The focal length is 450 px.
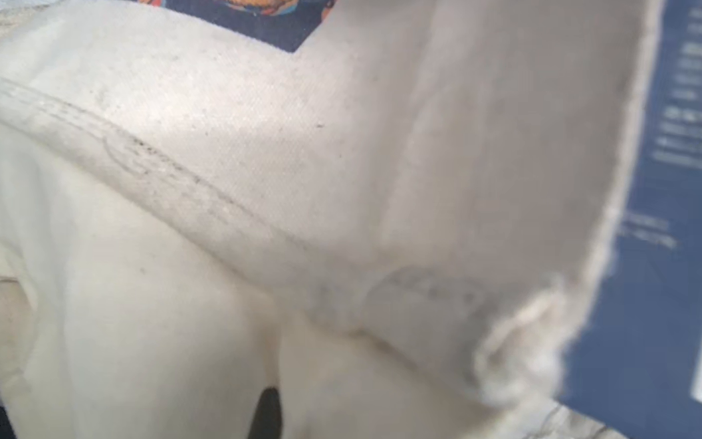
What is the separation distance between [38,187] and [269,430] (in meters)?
0.09

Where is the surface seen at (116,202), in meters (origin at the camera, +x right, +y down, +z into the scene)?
(-0.060, -0.004, 0.106)

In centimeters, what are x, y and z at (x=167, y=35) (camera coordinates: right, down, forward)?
(-5.4, -5.1, 11.9)

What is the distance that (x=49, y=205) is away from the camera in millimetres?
110

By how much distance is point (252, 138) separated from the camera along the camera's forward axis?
0.10 metres

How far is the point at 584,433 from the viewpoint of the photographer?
29.5cm

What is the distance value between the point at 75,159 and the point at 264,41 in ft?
0.19

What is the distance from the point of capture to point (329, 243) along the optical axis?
0.09 m

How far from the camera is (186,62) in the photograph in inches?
4.50

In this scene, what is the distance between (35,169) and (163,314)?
57 mm

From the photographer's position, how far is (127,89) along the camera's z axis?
0.365ft

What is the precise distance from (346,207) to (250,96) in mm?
40

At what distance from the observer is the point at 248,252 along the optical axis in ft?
0.32

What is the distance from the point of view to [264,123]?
106mm

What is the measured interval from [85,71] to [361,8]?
0.265 feet

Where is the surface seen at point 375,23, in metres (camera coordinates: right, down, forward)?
(0.006, -0.046, 0.110)

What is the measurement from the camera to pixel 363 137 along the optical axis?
9.8 centimetres
